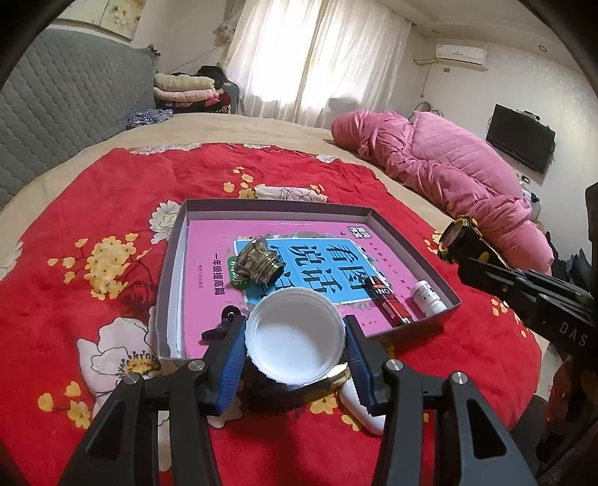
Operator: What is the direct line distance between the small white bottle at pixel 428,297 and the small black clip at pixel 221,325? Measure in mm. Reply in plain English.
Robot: From the small white bottle at pixel 428,297 to the small black clip at pixel 221,325 it is 213 mm.
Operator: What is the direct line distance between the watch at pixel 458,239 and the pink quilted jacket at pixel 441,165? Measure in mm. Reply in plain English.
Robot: From the watch at pixel 458,239 to the pink quilted jacket at pixel 441,165 it is 771 mm.
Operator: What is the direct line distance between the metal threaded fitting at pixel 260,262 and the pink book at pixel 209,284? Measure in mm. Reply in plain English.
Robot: From the metal threaded fitting at pixel 260,262 to the pink book at pixel 209,284 it is 56 mm.
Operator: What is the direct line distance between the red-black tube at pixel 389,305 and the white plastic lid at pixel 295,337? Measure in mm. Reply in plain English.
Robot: From the red-black tube at pixel 389,305 to the white plastic lid at pixel 295,337 it is 145 mm.
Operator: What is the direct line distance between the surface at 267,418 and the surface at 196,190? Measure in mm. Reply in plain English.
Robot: From the surface at 267,418 to the surface at 196,190 it is 336 mm.
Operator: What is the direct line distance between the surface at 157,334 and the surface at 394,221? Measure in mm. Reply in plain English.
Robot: From the surface at 157,334 to the surface at 394,221 it is 452 mm.
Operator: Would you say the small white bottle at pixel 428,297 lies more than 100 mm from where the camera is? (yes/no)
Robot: yes
